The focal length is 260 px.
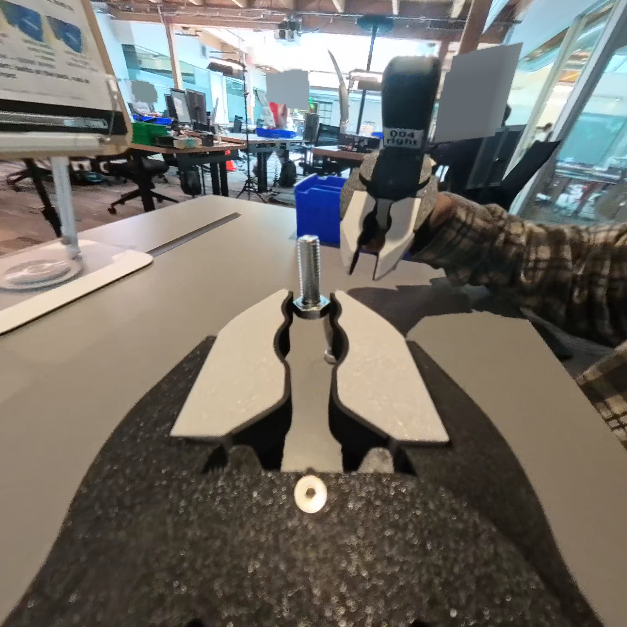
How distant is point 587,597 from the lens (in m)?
0.143

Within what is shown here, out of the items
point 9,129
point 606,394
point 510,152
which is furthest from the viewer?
point 510,152

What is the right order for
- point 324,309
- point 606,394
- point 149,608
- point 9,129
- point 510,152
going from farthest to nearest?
point 510,152 > point 606,394 > point 9,129 > point 324,309 > point 149,608

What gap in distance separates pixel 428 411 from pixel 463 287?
1.467ft

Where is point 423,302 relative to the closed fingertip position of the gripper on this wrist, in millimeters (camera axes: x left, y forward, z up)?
(-166, 251, 7)

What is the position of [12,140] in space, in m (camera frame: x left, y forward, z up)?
(0.284, 0.248, 0.164)

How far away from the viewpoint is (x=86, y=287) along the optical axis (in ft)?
1.074

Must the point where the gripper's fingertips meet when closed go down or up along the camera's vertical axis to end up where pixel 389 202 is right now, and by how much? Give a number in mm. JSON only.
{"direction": "up", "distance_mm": 111}

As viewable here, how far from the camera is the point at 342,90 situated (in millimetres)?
1939

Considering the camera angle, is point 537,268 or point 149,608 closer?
point 149,608

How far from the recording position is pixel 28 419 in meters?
0.192

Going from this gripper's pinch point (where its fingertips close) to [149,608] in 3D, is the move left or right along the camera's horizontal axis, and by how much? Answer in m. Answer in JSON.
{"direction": "left", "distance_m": 0.022}

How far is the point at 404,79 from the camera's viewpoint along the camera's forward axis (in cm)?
20.7

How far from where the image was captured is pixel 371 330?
0.098 m

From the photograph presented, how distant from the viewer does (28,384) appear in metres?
0.215

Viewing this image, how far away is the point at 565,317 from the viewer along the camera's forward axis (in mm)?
363

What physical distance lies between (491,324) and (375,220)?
0.731ft

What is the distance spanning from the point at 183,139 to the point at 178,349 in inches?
92.19

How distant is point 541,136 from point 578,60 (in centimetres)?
80.8

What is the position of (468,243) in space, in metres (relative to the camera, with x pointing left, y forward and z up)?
(-0.195, 0.332, 0.088)

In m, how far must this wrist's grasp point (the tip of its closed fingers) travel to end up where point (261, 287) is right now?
0.249

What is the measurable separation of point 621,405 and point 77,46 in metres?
0.710

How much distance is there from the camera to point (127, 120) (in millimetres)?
365

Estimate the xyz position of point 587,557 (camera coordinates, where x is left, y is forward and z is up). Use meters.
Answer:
(-0.164, 0.158, -0.147)

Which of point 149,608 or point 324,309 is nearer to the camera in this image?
point 149,608

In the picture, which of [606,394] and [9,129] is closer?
[9,129]
